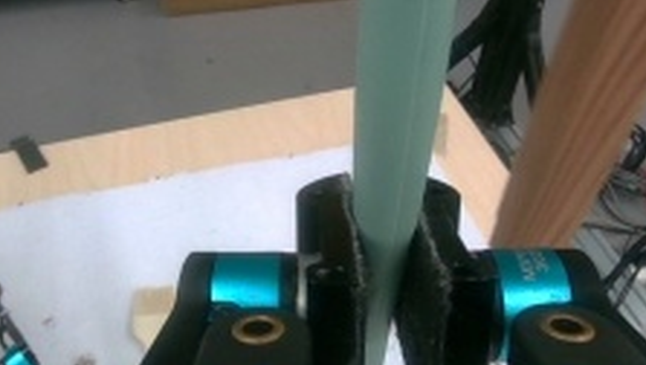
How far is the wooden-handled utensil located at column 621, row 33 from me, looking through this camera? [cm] It's roughly 10.5 centimetres from the lens.
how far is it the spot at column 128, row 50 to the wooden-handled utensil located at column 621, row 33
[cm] Looks like 182.2 centimetres.
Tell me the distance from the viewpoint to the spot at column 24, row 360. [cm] Depth: 29.6 centimetres.
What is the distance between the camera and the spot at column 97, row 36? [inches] Roughly 71.9 inches.
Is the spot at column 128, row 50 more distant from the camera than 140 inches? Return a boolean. false
